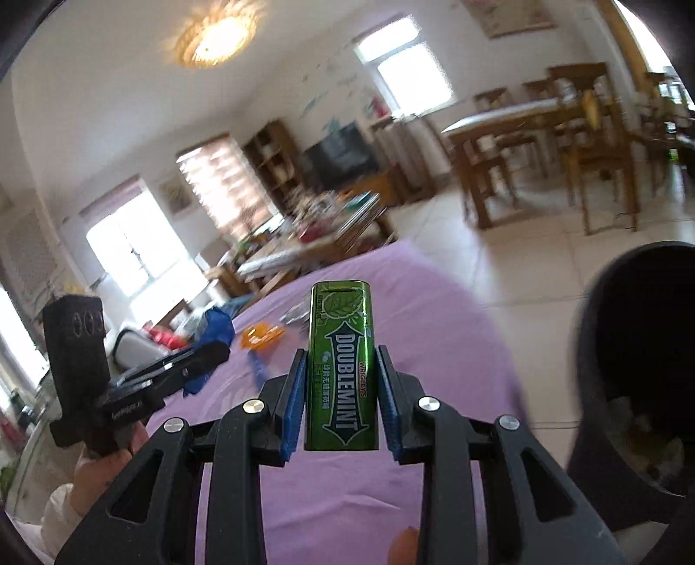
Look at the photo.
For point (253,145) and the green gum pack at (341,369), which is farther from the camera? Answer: point (253,145)
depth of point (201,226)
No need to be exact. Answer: around 334 cm
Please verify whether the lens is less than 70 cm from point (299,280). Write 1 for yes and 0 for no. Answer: 1
